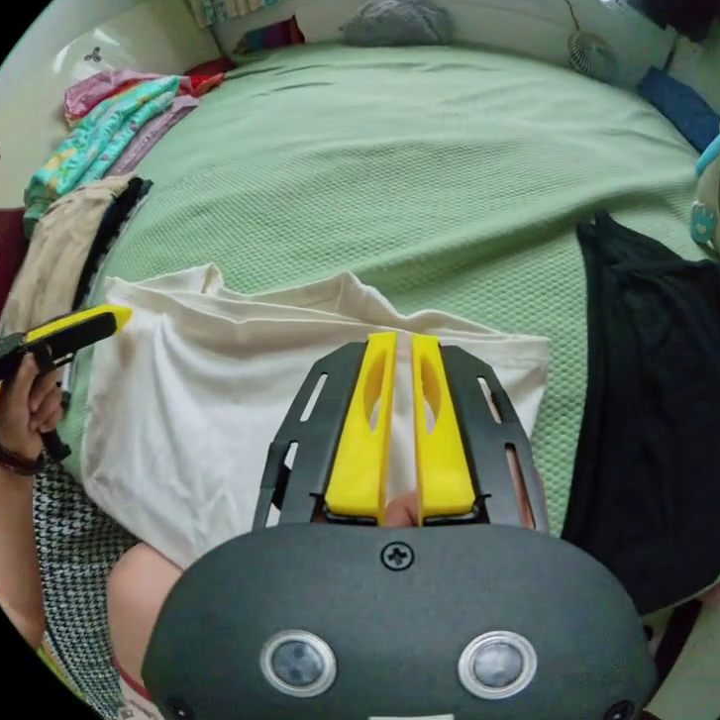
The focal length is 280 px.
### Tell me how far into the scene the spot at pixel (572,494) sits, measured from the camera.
0.141 m.

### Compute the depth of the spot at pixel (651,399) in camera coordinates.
0.130 m.

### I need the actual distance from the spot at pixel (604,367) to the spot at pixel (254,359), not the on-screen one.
0.273 m.

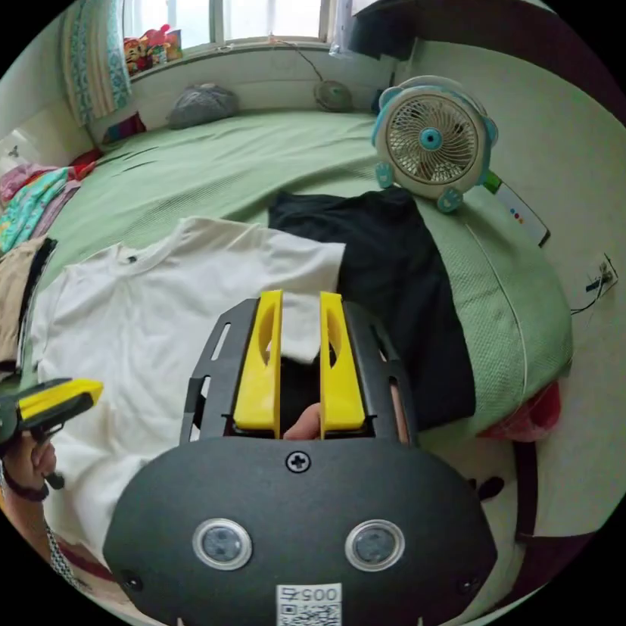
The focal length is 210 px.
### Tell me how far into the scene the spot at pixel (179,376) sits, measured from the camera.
0.210 m.

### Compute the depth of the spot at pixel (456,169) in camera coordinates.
0.312 m.

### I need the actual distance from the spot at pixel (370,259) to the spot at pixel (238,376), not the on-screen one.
0.250 m.

